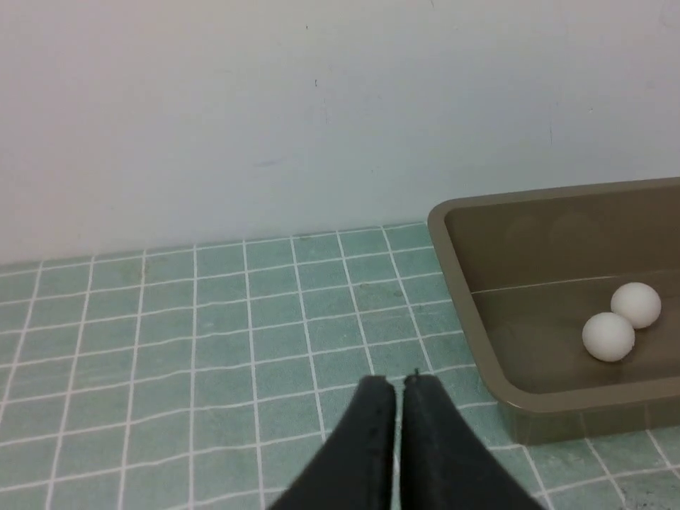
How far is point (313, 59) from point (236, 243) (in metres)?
0.205

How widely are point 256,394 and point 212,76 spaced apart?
0.271 m

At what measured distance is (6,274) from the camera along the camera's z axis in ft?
2.091

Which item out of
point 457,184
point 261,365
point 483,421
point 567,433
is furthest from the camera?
point 457,184

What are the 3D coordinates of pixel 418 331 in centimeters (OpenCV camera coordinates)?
(6.8, 6.7, 55.3)

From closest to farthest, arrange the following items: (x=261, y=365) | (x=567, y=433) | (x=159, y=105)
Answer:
1. (x=567, y=433)
2. (x=261, y=365)
3. (x=159, y=105)

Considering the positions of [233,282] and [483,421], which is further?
[233,282]

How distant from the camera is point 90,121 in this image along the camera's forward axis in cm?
57.1

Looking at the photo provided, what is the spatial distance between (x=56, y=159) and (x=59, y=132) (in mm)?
28

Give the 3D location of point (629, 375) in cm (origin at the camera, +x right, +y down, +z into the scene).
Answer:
(23.4, 9.7, 50.4)

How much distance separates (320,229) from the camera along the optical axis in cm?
67.7

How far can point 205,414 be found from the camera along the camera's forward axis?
0.498 m

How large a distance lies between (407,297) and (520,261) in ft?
0.357

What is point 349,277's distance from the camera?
61.3 cm

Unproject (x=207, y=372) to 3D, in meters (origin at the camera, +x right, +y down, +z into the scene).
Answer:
(-0.107, 0.096, 0.530)

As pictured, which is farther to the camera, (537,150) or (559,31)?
(537,150)

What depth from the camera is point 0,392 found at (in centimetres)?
52.6

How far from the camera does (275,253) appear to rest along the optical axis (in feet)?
2.122

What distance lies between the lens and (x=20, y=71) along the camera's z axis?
1.764ft

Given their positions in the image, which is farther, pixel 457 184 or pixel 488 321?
pixel 457 184

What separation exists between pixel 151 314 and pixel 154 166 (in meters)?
0.137

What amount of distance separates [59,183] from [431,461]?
1.947 ft

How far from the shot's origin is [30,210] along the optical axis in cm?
62.0
